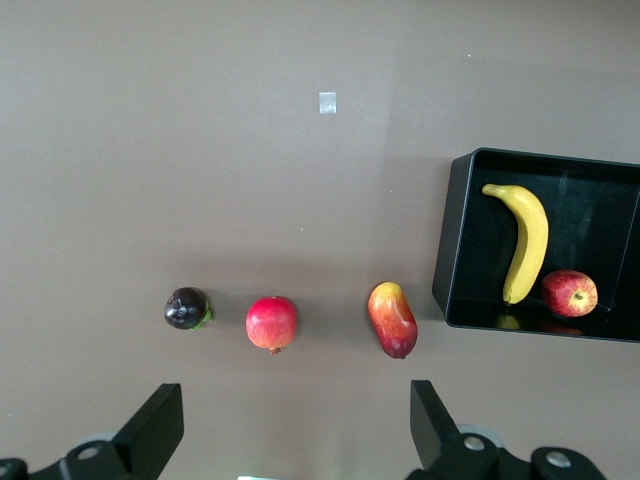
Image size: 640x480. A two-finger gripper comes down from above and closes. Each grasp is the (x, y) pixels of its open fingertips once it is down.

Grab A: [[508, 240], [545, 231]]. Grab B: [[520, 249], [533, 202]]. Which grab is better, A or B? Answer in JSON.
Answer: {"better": "A", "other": "too_narrow"}

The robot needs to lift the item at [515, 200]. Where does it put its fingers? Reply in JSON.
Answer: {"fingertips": [[503, 231], [550, 221]]}

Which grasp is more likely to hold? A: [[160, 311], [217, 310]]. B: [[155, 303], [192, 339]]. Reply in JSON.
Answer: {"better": "A", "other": "slips"}

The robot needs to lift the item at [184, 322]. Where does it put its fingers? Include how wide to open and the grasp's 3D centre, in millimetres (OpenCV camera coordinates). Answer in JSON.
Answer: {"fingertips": [[168, 288], [208, 323]], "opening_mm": 81, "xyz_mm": [-206, 95, 591]}

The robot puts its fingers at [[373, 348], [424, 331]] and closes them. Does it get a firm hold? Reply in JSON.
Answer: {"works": true}

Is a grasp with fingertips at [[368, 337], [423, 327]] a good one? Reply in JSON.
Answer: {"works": true}

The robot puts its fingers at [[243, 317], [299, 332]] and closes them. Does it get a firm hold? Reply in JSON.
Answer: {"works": true}

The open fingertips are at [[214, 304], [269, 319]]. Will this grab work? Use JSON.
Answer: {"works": false, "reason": "finger_hits_object"}

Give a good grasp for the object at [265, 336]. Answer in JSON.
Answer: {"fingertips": [[243, 313], [300, 329]]}

